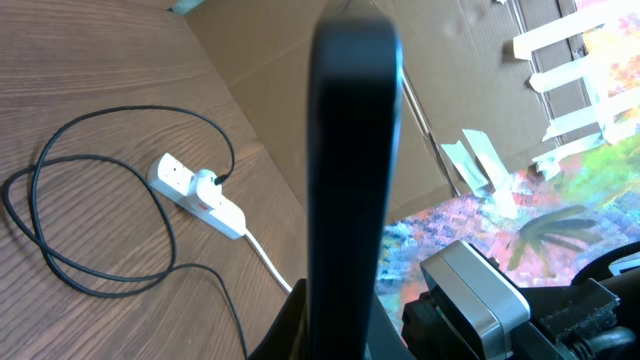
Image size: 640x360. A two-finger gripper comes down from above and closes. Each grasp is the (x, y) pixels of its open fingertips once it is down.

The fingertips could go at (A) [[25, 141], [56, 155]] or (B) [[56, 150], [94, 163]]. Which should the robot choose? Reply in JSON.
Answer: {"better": "A", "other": "misses"}

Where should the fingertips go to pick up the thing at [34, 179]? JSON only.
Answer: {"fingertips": [[22, 151], [55, 164]]}

